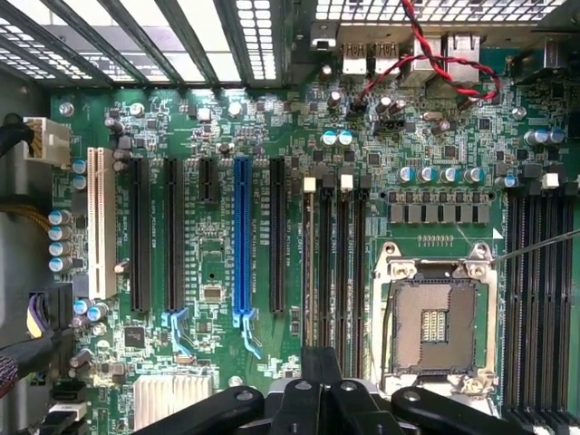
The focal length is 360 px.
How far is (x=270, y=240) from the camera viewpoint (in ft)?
0.696

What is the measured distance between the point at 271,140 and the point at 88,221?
11.4cm

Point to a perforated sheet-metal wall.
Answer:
(399,8)

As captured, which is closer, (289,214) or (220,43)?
(220,43)

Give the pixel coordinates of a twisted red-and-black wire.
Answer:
[436,64]

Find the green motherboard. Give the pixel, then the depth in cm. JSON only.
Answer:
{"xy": [217, 126], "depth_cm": 21.4}

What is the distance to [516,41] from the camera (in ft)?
0.629

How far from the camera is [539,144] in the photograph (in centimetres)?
21.6

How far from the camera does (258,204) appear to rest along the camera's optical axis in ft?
0.708

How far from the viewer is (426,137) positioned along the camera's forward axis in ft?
0.706

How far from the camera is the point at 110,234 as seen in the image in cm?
20.7

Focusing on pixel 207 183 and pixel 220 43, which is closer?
pixel 220 43

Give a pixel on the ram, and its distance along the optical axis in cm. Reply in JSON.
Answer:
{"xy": [310, 271], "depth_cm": 19.3}

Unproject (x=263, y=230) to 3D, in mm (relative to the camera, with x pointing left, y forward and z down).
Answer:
(16, 217, 5)

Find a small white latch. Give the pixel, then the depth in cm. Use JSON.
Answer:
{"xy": [310, 184], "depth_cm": 19.6}

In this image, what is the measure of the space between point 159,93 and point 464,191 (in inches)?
7.64

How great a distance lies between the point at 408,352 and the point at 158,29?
21.7cm

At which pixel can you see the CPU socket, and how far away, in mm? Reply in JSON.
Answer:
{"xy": [436, 317], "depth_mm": 217}

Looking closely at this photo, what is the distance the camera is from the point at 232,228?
216mm

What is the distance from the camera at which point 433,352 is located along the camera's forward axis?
8.56 inches

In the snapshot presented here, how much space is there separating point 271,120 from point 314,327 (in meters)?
0.128

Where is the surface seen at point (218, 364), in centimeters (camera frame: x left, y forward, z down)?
(4.3, 21.8, 8.8)
